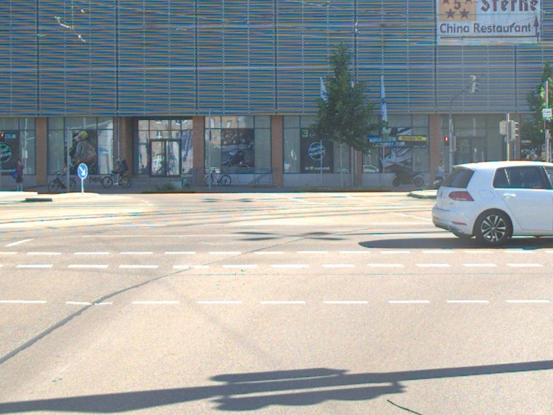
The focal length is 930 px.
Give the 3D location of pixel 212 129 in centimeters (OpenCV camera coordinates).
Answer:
(-432, -507, 6347)

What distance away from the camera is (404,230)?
18968 millimetres

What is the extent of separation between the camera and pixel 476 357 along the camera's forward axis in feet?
24.3

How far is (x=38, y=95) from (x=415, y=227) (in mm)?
48490

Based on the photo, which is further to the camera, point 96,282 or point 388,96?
point 388,96

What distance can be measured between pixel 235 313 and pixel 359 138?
54127 mm

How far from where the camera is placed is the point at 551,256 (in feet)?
47.4

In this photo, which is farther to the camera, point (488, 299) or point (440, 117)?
point (440, 117)

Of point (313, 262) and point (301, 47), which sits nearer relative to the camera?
point (313, 262)

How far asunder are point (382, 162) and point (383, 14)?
9.51 meters

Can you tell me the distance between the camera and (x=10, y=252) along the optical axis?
14.6 metres

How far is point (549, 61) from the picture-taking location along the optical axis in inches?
2104

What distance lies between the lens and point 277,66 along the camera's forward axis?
2454 inches

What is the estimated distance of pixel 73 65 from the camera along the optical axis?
63304mm

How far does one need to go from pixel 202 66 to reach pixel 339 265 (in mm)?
51080

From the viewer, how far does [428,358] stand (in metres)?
7.38

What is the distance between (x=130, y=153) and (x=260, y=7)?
1325 cm

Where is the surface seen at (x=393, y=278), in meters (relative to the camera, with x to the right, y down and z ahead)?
(1.51, 0.87, 11.97)

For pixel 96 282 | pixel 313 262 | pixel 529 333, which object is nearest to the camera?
pixel 529 333

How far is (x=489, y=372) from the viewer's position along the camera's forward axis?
22.7 ft

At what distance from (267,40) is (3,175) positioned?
20088mm

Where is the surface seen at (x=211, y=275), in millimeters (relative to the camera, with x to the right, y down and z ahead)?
(-831, 839, 12082)

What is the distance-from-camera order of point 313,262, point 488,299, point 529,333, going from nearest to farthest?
point 529,333, point 488,299, point 313,262
